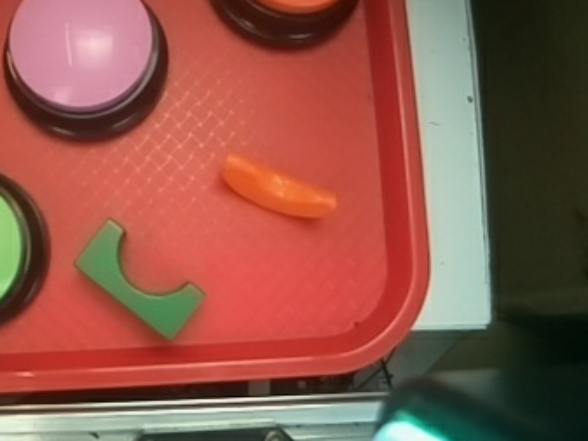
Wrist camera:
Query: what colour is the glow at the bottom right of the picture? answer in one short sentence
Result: the glow is teal.
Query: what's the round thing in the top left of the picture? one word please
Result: button
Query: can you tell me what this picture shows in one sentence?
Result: a red tray holds some round buttons with black bases, a green notched block and a curved orange piece.
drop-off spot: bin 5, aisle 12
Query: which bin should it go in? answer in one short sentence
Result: it should go in bin 5.
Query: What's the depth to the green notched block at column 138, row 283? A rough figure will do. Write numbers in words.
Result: thirty centimetres
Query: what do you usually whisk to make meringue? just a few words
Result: egg whites and sugar
